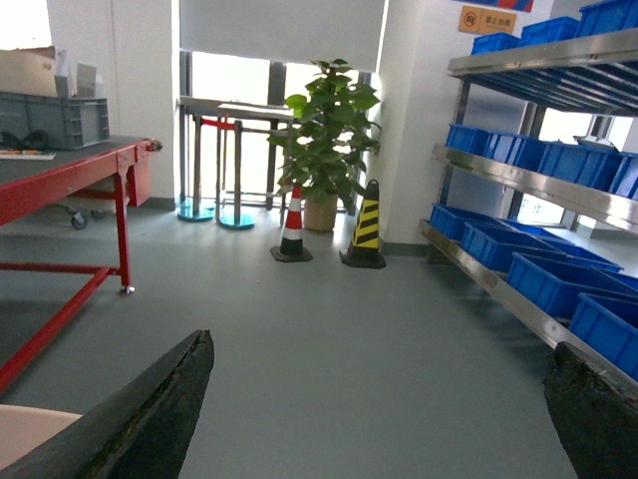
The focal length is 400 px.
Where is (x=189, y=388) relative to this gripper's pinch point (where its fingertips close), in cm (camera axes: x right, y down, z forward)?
(-3.9, 0.8, -1.5)

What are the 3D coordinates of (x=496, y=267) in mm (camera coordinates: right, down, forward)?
(957, 114, 2236)

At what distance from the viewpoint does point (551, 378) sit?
9.5 centimetres

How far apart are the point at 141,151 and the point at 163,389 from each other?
8.491 ft

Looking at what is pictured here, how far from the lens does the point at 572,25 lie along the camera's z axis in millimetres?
1844

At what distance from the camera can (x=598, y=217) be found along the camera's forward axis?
1.512 m

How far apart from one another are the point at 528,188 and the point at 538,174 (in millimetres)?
82

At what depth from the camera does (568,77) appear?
6.534 ft

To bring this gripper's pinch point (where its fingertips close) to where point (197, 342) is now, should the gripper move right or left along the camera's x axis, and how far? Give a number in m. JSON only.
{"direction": "left", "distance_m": 0.038}

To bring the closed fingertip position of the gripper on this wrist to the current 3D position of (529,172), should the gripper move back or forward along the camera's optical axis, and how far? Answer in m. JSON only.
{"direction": "forward", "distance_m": 1.821}

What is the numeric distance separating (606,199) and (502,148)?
2.609 ft

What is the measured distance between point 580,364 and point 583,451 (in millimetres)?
17

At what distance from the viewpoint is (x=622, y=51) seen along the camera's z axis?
145.9 centimetres

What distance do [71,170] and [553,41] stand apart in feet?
7.405

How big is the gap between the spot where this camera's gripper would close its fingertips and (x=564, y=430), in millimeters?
49

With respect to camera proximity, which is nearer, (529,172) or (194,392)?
(194,392)

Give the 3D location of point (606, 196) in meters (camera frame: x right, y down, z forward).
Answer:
(1.052, -0.194, 1.490)

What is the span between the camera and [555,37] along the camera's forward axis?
6.315 feet

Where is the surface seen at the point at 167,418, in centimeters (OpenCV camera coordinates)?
(-3.2, 3.4, 7.9)

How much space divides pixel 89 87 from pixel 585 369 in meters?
2.425

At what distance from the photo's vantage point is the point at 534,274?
6.236ft

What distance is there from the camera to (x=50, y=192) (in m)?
1.416

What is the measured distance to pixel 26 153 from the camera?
5.393ft

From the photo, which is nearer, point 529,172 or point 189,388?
point 189,388
